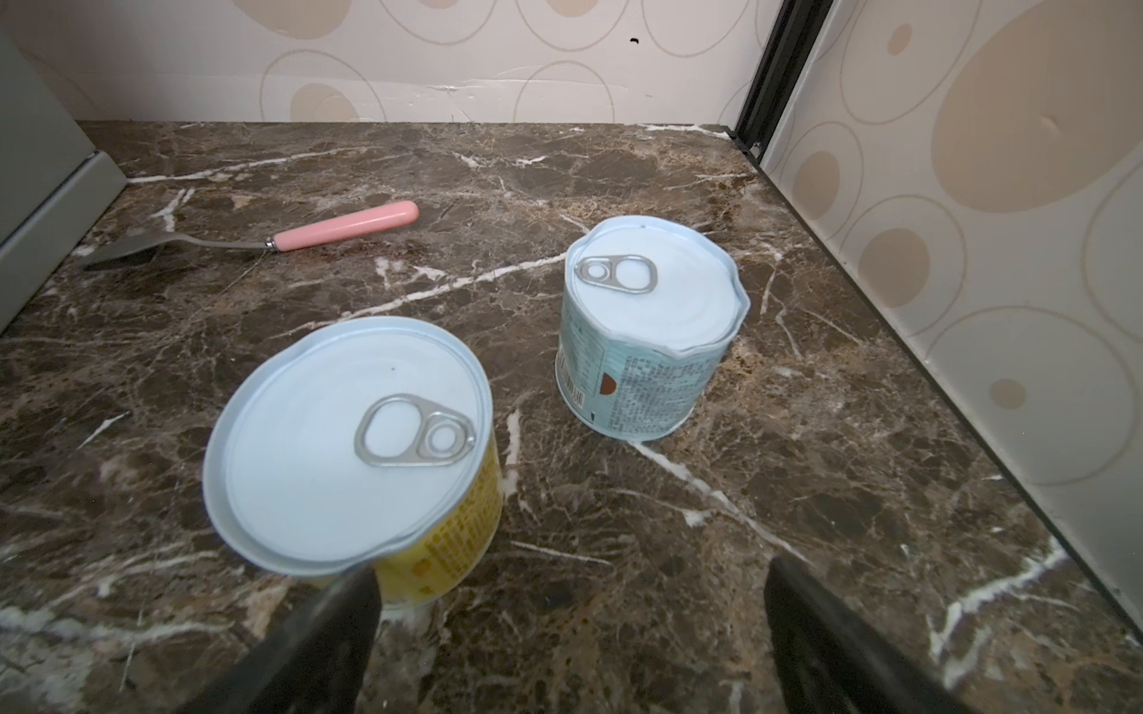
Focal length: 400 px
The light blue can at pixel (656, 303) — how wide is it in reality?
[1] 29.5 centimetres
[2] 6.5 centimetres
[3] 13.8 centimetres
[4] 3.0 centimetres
2
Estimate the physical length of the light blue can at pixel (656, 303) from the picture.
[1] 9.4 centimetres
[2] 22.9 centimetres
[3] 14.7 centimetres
1
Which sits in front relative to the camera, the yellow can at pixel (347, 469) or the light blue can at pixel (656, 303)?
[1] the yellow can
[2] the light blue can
1
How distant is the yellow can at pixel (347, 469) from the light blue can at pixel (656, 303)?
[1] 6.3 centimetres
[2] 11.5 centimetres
2
